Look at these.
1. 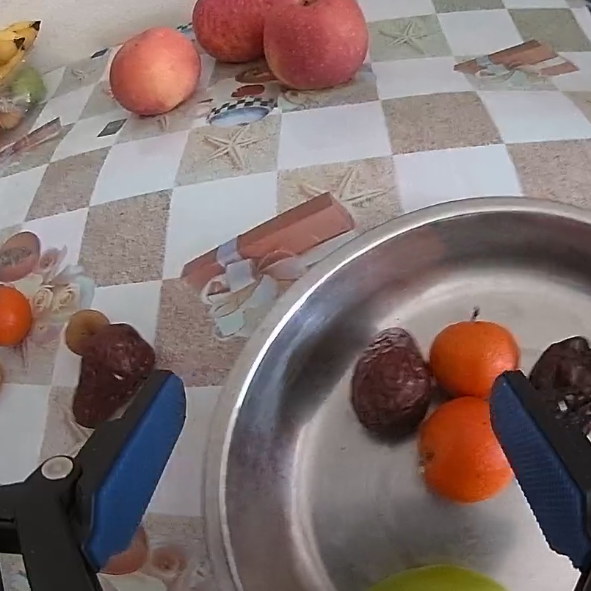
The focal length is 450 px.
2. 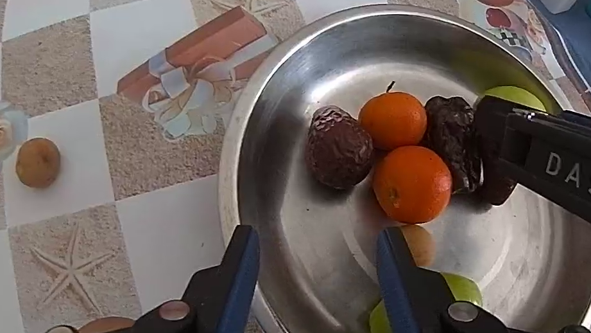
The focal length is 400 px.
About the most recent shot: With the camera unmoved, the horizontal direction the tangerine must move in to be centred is left.
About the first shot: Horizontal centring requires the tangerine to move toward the left.
